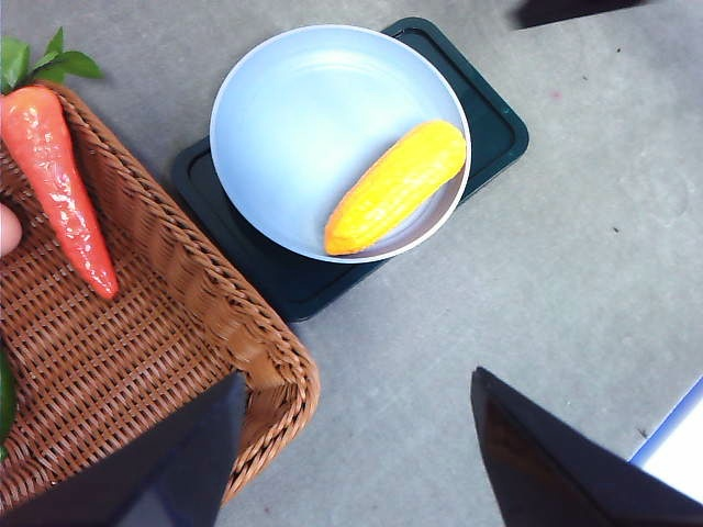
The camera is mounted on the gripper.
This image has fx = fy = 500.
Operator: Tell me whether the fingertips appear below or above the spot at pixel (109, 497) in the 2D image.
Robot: Above.
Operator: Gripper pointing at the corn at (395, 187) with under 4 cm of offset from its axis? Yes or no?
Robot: Yes.
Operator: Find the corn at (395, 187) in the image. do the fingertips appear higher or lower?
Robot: Lower.
